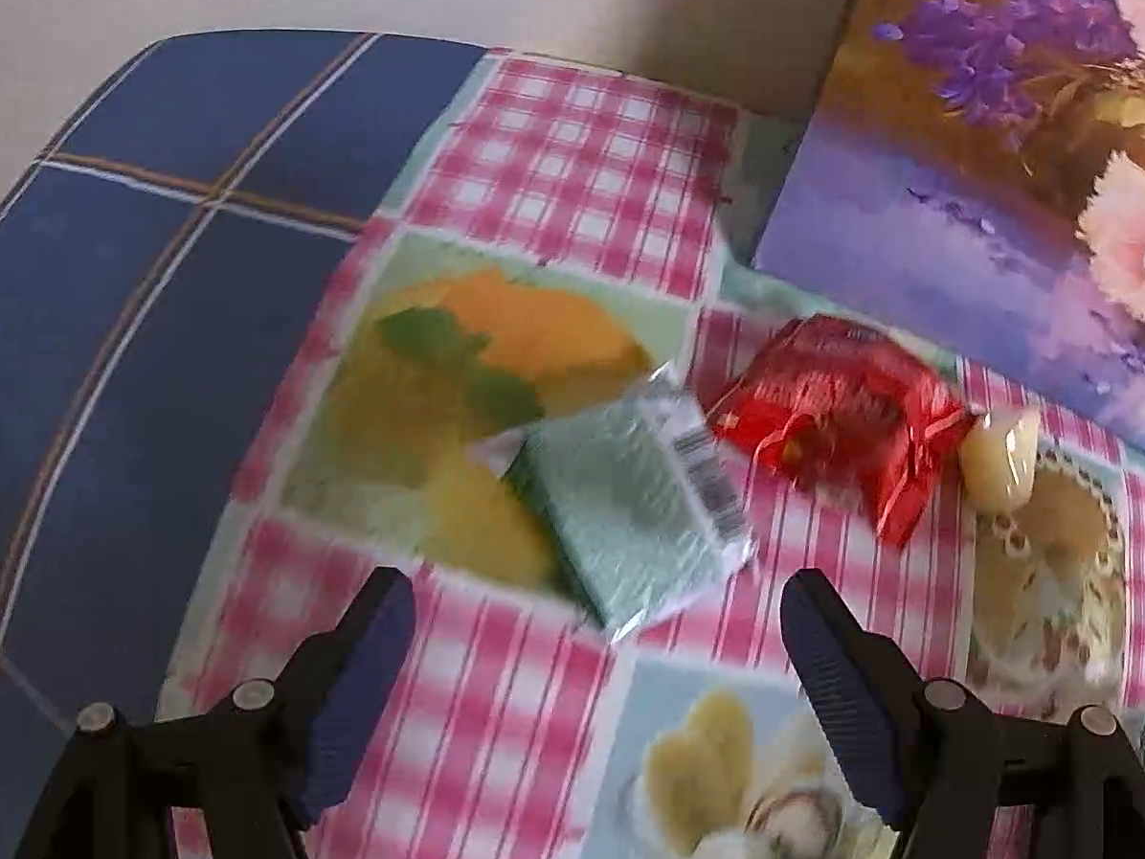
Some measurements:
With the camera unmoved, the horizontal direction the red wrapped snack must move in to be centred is left.
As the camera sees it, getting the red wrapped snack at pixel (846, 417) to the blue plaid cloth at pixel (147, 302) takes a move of 26.2 cm to the left, 4.9 cm up and 3.1 cm forward.
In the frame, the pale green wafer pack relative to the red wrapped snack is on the left.
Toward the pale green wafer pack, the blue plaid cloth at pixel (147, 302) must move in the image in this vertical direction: down.
